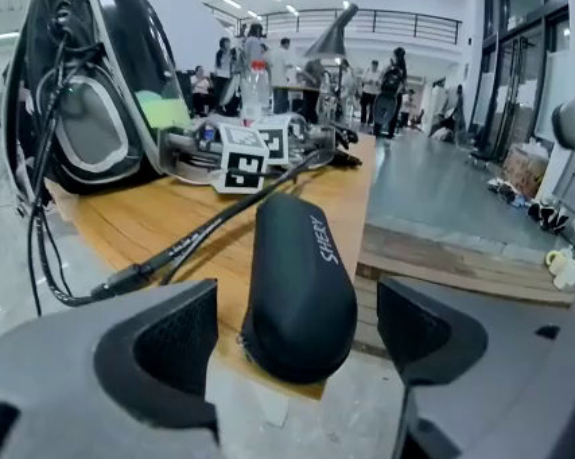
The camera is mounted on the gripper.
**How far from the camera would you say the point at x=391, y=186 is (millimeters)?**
about 1729 millimeters

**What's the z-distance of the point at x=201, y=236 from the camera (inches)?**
about 7.5 inches

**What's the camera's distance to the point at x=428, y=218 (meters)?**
about 1.326 meters

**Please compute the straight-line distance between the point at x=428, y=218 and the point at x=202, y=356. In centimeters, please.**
about 164.7 centimeters

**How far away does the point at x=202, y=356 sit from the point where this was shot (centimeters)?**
about 9.0 centimeters

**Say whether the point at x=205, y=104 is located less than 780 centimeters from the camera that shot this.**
yes

